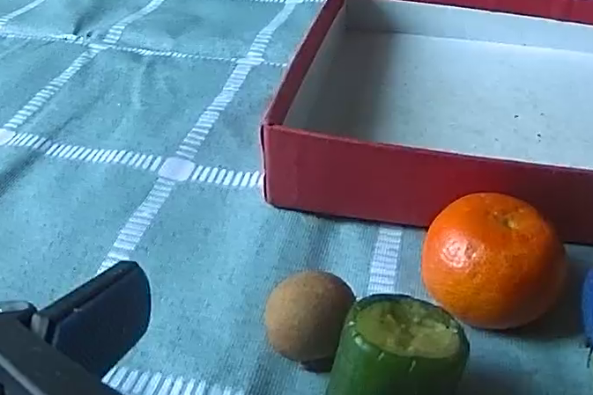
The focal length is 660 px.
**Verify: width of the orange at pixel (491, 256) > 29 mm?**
Yes

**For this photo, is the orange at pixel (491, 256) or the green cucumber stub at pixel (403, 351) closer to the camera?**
green cucumber stub

